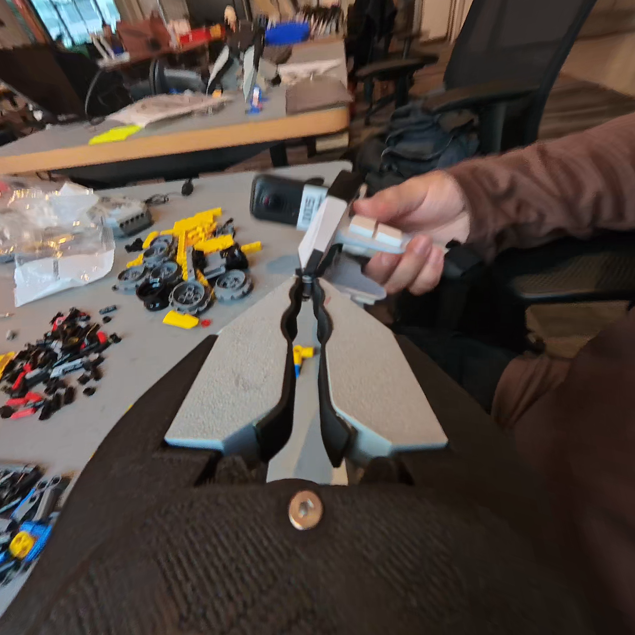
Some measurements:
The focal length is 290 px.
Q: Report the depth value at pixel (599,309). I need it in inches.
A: 41.0
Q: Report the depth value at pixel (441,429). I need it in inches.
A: 2.7
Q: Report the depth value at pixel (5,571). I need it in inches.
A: 6.1
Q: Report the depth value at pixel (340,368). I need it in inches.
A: 3.3
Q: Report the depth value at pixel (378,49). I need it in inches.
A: 93.3
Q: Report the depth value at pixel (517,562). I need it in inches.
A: 1.8
